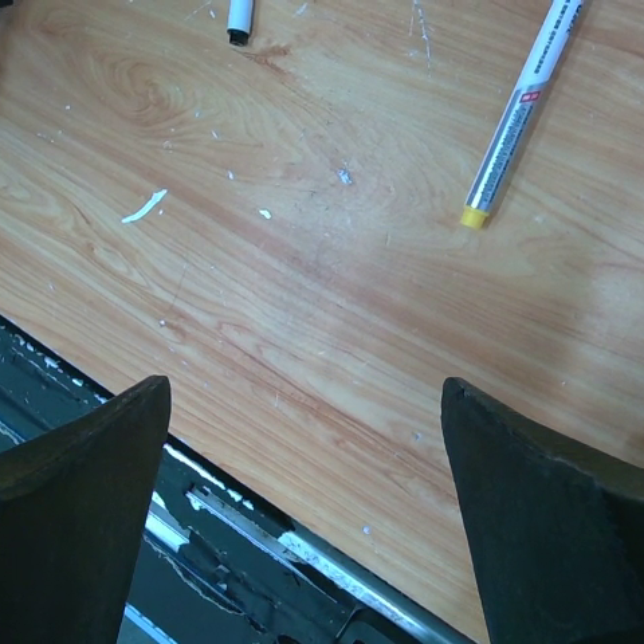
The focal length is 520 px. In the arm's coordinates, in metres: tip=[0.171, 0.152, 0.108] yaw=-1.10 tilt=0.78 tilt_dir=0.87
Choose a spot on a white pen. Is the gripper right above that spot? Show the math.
White pen: pixel (552, 39)
Going straight down, the gripper lands at: (373, 329)
Offset right in the picture ≈ 0.067 m
Offset up in the picture ≈ 0.113 m
Picture right, in the arm's axes = (cos(yaw), sin(yaw)) = (cos(-1.10), sin(-1.10)) = (0.454, -0.891)
Picture up, in the arm's axes = (-sin(yaw), cos(yaw)) = (0.891, 0.454)
Move = offset right × picture right + offset up × picture up = 0.067 × (0.454, -0.891) + 0.113 × (0.891, 0.454) = (0.131, -0.008) m
Target = tip + move = (0.171, 0.152) + (0.131, -0.008) = (0.302, 0.144) m
Distance to move = √(0.131² + (-0.008)²) = 0.131 m
Lined up (within 0.02 m)? 0.131 ≥ 0.02, so no
